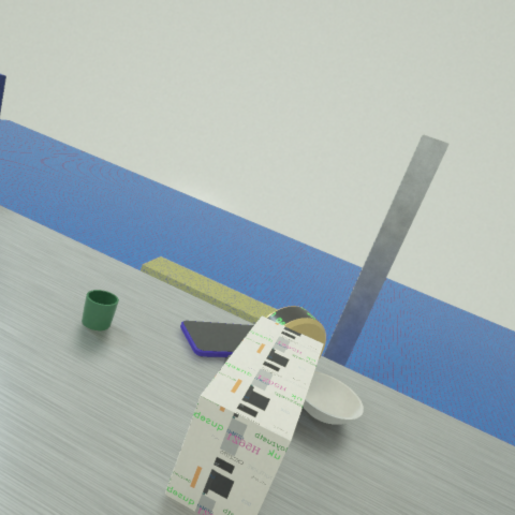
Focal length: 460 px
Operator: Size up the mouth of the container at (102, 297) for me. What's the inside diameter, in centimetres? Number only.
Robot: 3.1
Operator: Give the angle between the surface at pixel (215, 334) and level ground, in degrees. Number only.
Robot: 0
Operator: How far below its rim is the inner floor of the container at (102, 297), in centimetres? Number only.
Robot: 3.0
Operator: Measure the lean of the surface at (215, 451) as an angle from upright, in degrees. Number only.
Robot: 0
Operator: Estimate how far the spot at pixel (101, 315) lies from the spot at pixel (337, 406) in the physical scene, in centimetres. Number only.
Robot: 28.0
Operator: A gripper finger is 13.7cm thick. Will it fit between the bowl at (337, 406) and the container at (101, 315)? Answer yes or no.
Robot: yes
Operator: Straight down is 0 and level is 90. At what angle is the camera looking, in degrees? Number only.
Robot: 73
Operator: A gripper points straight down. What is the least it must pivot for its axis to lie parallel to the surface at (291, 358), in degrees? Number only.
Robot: 90
